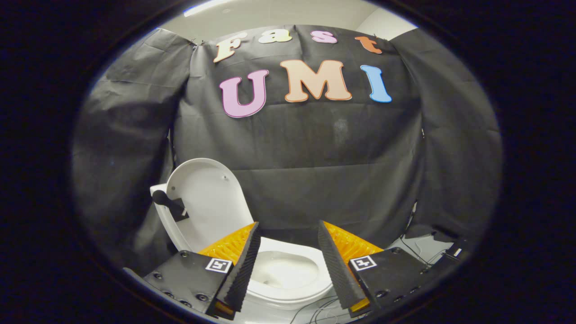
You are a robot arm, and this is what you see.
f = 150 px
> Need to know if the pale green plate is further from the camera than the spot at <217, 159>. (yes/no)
I'd need a view that shows the pale green plate, and this one doesn't.
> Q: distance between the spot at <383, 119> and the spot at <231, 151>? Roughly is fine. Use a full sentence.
The spot at <383, 119> and the spot at <231, 151> sit about 86 centimeters from each other.
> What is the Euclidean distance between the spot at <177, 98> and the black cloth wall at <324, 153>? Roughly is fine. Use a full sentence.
The black cloth wall at <324, 153> lies at a distance from the spot at <177, 98> of about 101 centimeters.
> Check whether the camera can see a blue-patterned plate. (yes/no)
No
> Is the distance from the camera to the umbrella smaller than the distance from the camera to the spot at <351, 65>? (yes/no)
I can't spot any umbrella.
